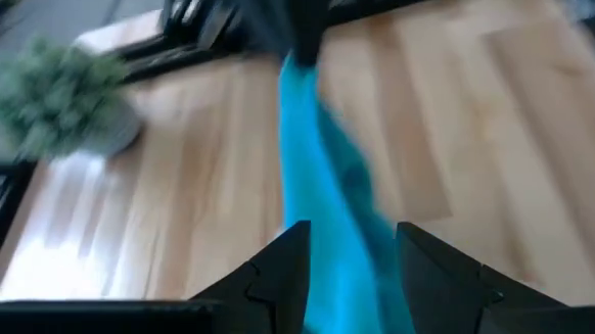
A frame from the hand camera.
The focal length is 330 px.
Question: Is the looped-pile teal microfiber towel at (358,330) less than 7cm from the gripper's fingertips? Answer yes or no.
Answer: No.

